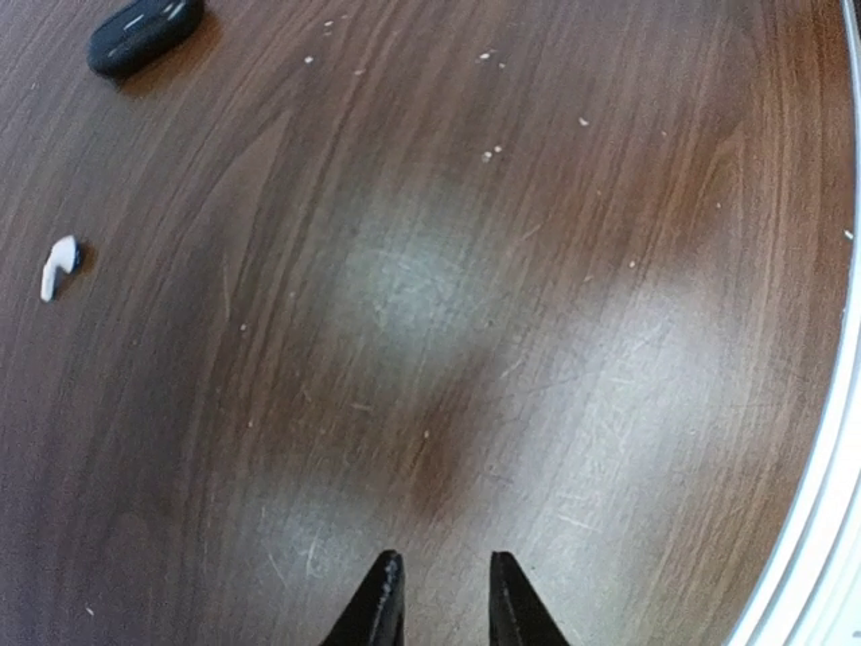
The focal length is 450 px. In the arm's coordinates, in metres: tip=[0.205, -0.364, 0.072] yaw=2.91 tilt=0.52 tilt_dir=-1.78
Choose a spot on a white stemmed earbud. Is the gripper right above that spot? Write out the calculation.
White stemmed earbud: at (63, 256)
Going straight down, the gripper lands at: (448, 502)
Gap right in the picture ≈ -0.171 m
Gap up in the picture ≈ 0.094 m
Picture right, in the arm's axes = (cos(yaw), sin(yaw)) = (cos(2.91), sin(2.91)) = (-0.973, 0.230)
Picture up, in the arm's axes = (-sin(yaw), cos(yaw)) = (-0.230, -0.973)
Move = gap right * picture right + gap up * picture up = -0.171 * (-0.973, 0.230) + 0.094 * (-0.230, -0.973) = (0.145, -0.131) m
Goal = tip + move = (0.205, -0.364) + (0.145, -0.131) = (0.350, -0.495) m
Distance to move = sqrt(0.145^2 + (-0.131)^2) = 0.195 m
Lined up (within 0.02 m)? 0.195 >= 0.02, so no
